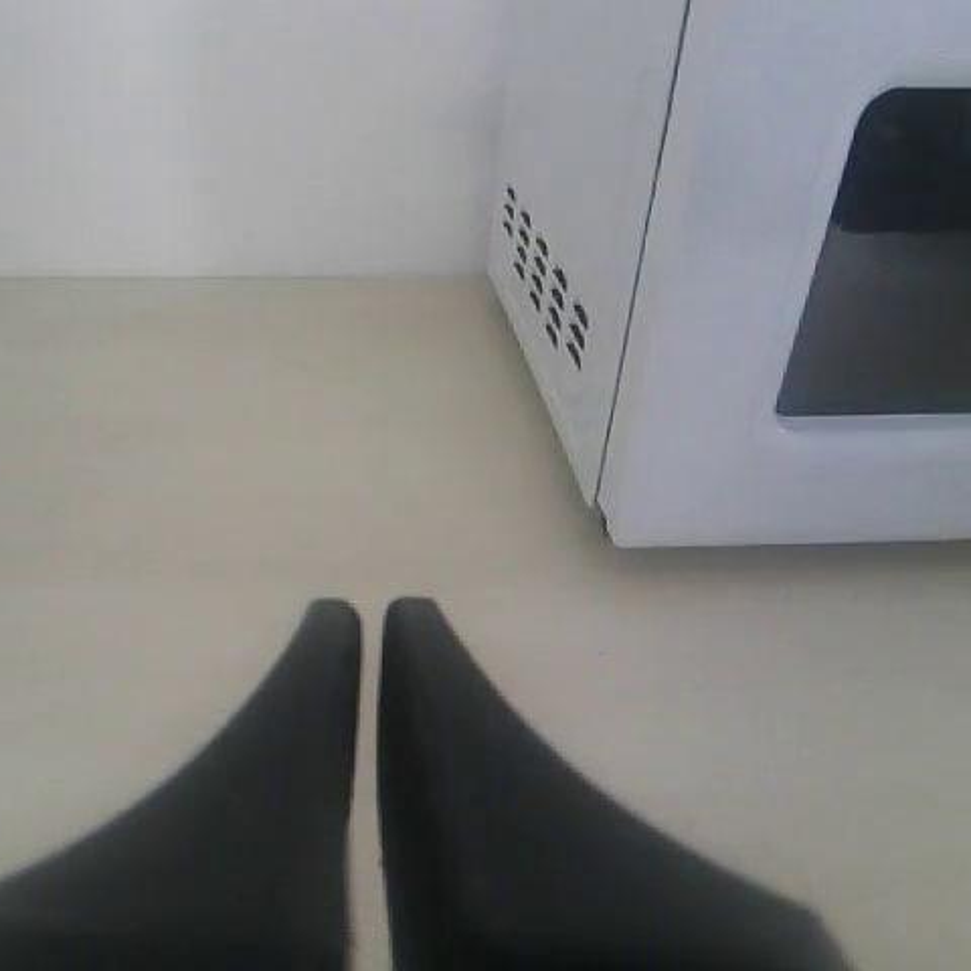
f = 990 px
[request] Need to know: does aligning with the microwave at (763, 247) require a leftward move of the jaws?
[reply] No
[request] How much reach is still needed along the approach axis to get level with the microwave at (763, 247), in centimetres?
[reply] Roughly 22.4 centimetres ahead of the tips.
